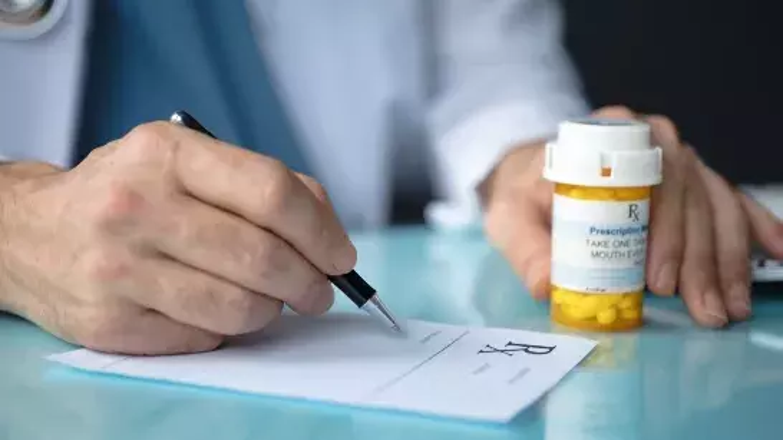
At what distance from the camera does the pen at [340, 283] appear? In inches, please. 20.0 in
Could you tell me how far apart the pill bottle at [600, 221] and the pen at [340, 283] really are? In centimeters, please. 9.7 cm
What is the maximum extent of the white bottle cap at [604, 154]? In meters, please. 0.042 m
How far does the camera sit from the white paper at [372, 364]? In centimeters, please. 48.5 cm
